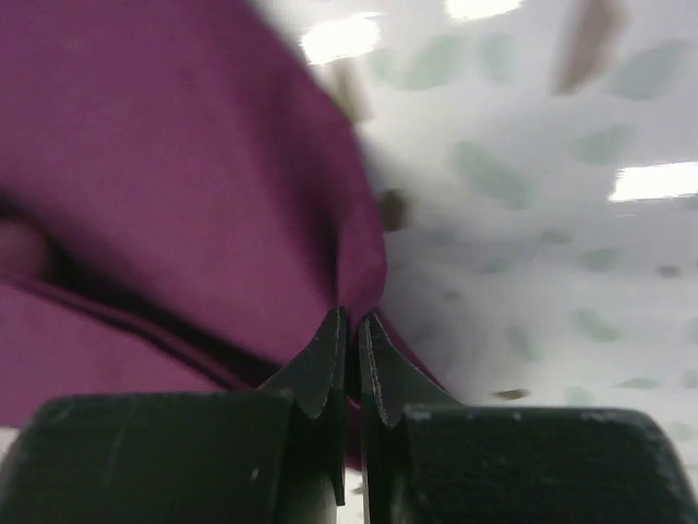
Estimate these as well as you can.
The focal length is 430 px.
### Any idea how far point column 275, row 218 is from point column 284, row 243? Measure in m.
Just about 0.011 m.

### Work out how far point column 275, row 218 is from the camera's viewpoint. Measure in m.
Around 0.175 m.

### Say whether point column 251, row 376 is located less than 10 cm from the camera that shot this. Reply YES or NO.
NO

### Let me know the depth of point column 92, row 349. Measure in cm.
About 23.4 cm.

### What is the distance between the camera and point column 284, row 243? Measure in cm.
Maybe 17.9 cm.

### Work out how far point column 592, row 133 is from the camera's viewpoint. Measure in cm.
I'd estimate 12.5 cm.

